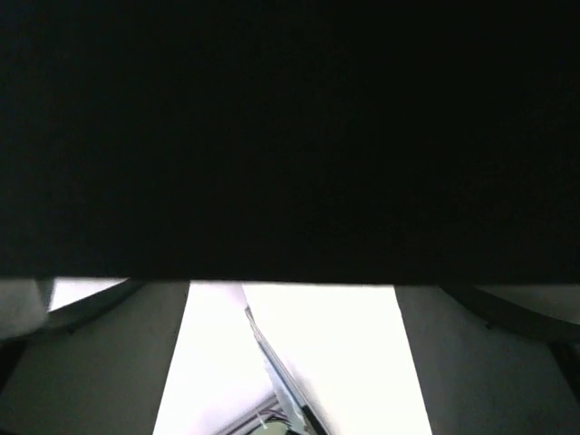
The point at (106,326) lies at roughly 8cm from the camera.
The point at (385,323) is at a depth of 19cm.
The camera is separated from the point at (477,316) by 8cm.
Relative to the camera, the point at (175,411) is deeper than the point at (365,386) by 41cm.
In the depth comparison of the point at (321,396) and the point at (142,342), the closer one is the point at (142,342).
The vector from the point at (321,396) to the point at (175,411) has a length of 41cm.
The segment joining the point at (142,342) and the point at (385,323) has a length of 13cm.
